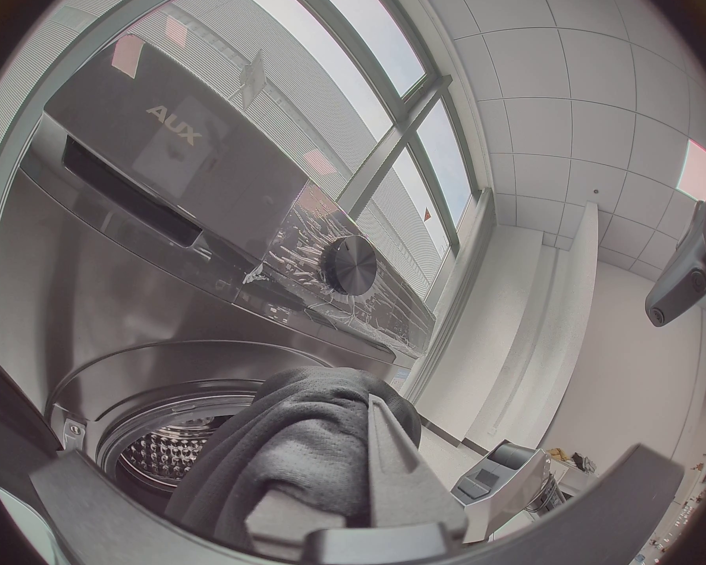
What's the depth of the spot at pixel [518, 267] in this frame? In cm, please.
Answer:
about 205.0 cm
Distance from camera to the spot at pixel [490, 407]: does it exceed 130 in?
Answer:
no
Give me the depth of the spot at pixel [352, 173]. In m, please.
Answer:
about 1.116 m
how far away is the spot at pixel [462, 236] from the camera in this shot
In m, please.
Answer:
about 2.019 m
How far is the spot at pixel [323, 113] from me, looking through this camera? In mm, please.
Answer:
about 878 mm
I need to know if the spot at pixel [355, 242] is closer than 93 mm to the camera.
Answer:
no
